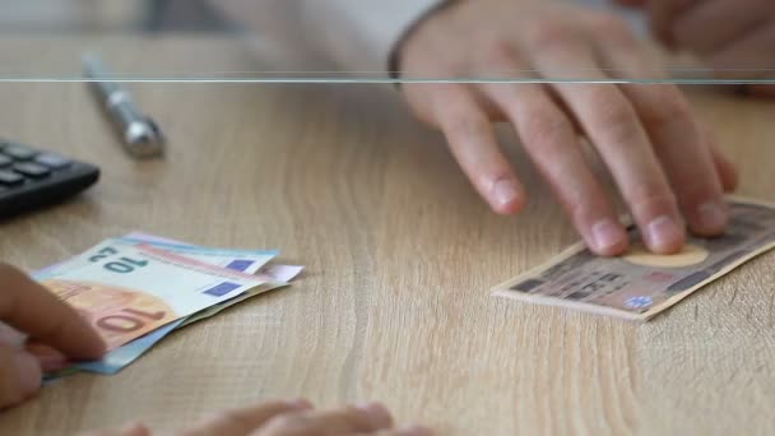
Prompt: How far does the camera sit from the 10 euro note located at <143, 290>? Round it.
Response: The camera sees the 10 euro note located at <143, 290> at a depth of 0.79 metres.

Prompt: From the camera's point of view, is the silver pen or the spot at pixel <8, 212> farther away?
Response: Of the spot at pixel <8, 212> and the silver pen, the one sitting further away is the silver pen.

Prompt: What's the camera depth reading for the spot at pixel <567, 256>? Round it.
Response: The camera's distance to the spot at pixel <567, 256> comes out to 0.84 metres.

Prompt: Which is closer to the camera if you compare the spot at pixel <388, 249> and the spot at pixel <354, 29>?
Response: From the camera's viewpoint, the closer of the spot at pixel <388, 249> and the spot at pixel <354, 29> is the spot at pixel <388, 249>.

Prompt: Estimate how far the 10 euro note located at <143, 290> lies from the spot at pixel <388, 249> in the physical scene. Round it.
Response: The segment joining the spot at pixel <388, 249> and the 10 euro note located at <143, 290> has a length of 0.12 metres.

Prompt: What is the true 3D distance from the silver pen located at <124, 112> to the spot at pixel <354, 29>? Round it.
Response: As the crow flies, the silver pen located at <124, 112> to the spot at pixel <354, 29> is 0.15 metres.

